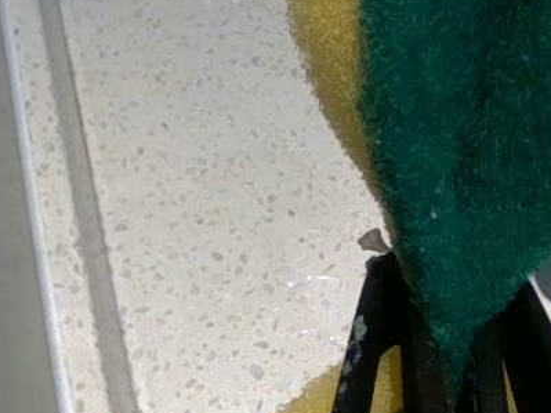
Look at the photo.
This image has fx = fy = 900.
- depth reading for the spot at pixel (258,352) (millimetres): 345
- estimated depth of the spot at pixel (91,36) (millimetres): 436
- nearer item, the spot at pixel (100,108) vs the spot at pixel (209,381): spot at pixel (209,381)
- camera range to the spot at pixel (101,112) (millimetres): 410
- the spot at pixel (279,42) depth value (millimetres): 417
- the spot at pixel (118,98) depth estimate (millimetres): 414
